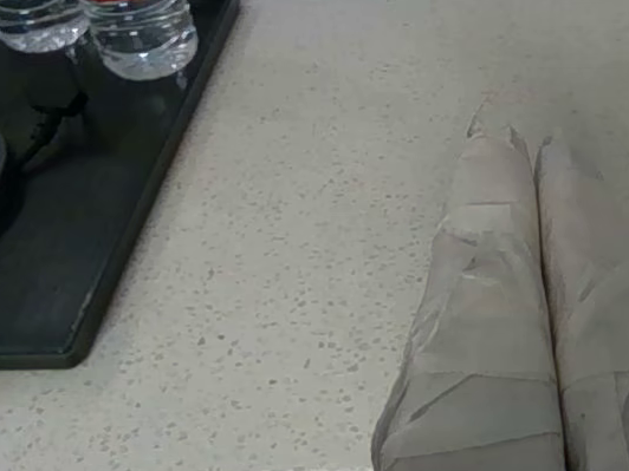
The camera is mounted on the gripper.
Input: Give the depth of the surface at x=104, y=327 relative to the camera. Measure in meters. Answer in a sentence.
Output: The z-distance from the camera to the surface at x=104, y=327 is 0.378 meters.
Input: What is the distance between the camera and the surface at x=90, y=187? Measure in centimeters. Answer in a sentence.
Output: In camera coordinates, the surface at x=90, y=187 has a depth of 45.2 centimeters.
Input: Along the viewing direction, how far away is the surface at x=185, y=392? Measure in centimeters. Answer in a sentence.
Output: Along the camera's viewing axis, the surface at x=185, y=392 is 34.2 centimeters out.
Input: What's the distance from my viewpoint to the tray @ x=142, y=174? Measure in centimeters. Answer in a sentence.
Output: The distance between the lens and the tray @ x=142, y=174 is 44.9 centimeters.
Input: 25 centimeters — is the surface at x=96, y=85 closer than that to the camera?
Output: no
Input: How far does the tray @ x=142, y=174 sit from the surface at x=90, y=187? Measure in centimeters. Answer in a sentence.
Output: The straight-line distance between the surface at x=90, y=187 and the tray @ x=142, y=174 is 2.9 centimeters.
